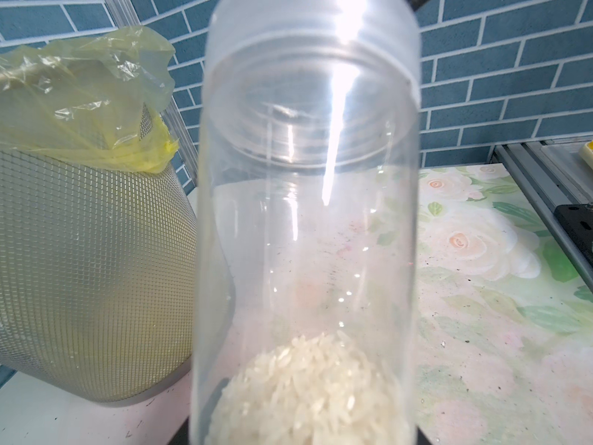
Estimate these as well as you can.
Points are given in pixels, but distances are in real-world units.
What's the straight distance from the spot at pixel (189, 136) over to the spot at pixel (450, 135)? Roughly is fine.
about 63 centimeters
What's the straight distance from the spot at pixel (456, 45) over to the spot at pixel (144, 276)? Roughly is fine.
about 59 centimeters
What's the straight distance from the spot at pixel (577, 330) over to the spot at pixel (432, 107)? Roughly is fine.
about 42 centimeters
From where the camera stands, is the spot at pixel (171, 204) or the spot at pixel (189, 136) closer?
the spot at pixel (171, 204)
